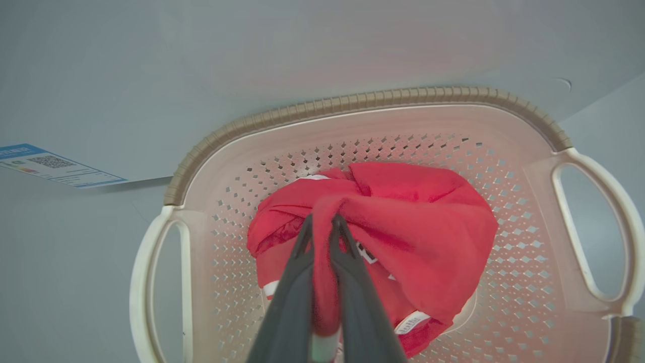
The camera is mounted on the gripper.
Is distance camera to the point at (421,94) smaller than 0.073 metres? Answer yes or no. no
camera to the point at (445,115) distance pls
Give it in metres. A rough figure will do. 0.18 metres
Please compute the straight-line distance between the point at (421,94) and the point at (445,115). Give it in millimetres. 26 millimetres
